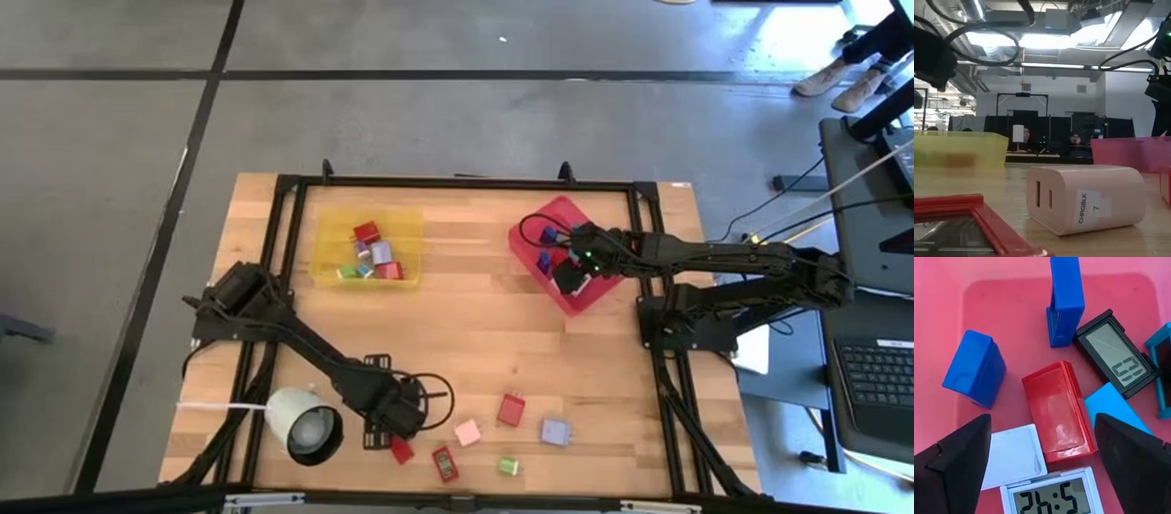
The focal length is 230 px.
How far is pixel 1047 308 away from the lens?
195 mm

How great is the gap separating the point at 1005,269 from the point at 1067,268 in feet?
0.304

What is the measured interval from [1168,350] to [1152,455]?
0.115 meters

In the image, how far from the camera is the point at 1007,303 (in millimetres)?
198

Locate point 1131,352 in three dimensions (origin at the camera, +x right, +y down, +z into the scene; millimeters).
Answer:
(65, -24, 176)

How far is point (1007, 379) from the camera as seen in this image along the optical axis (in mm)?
184

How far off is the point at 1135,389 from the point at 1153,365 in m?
0.024

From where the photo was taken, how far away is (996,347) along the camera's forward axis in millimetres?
135

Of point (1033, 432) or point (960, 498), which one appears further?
point (1033, 432)

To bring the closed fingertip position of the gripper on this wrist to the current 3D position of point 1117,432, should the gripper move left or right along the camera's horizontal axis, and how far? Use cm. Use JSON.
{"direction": "right", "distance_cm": 2.6}

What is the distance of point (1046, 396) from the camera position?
155 millimetres

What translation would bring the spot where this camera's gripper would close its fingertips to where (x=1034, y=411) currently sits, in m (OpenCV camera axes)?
(-0.007, 0.000, 0.047)

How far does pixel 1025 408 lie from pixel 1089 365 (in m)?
0.061

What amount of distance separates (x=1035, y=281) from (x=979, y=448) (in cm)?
16.5

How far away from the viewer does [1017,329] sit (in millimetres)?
193

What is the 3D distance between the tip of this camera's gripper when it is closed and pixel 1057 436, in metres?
0.043

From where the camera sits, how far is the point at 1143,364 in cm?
17.5

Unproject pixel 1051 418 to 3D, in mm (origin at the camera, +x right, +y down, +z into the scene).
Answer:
(5, 21, 152)

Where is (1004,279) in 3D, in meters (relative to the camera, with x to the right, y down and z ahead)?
(-0.033, -0.094, 0.202)

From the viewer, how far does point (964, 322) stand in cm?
19.3

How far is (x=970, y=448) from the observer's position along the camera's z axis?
0.075 meters

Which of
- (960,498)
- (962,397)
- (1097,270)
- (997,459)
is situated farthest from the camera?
(1097,270)

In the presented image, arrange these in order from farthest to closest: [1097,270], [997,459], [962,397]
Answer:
[1097,270] > [962,397] > [997,459]

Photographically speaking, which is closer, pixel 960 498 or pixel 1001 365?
pixel 960 498

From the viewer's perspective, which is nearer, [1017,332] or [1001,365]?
[1001,365]

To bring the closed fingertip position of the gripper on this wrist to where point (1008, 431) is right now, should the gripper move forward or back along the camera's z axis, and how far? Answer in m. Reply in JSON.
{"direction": "forward", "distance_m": 0.044}

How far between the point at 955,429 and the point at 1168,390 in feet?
0.516
